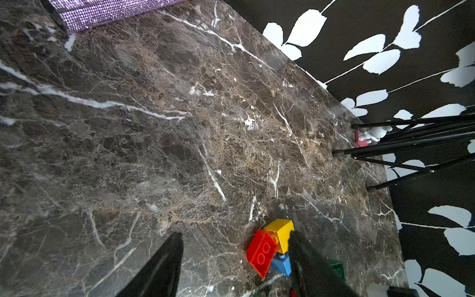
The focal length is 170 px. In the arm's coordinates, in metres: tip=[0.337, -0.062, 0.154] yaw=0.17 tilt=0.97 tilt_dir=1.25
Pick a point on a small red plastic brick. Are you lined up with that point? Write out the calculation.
Small red plastic brick: pixel (263, 246)
Where the gripper would land if lowered straight down: (169, 223)
Error right in the picture ≈ 0.132 m
Error up in the picture ≈ -0.035 m
Picture right, in the arm's axes = (cos(yaw), sin(yaw)) = (cos(0.17), sin(0.17)) = (0.986, 0.169)
Picture up, in the arm's axes = (-sin(yaw), cos(yaw)) = (-0.169, 0.986)
Move = error right × picture right + error up × picture up = 0.132 × (0.986, 0.169) + (-0.035) × (-0.169, 0.986) = (0.136, -0.012) m
New position = tip + move = (0.337, -0.062) + (0.136, -0.012) = (0.473, -0.074) m
Length of the move = √(0.136² + (-0.012)²) = 0.137 m
Lined up (within 0.02 m)? 0.137 ≥ 0.02, so no
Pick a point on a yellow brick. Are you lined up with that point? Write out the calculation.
Yellow brick: pixel (279, 228)
Where the gripper would land if lowered straight down: (169, 223)
Error right in the picture ≈ 0.160 m
Error up in the picture ≈ -0.012 m
Picture right, in the arm's axes = (cos(yaw), sin(yaw)) = (cos(0.17), sin(0.17)) = (0.986, 0.169)
Picture up, in the arm's axes = (-sin(yaw), cos(yaw)) = (-0.169, 0.986)
Move = error right × picture right + error up × picture up = 0.160 × (0.986, 0.169) + (-0.012) × (-0.169, 0.986) = (0.160, 0.015) m
New position = tip + move = (0.337, -0.062) + (0.160, 0.015) = (0.497, -0.047) m
Length of the move = √(0.160² + 0.015²) = 0.161 m
Lined up (within 0.02 m)? 0.161 ≥ 0.02, so no
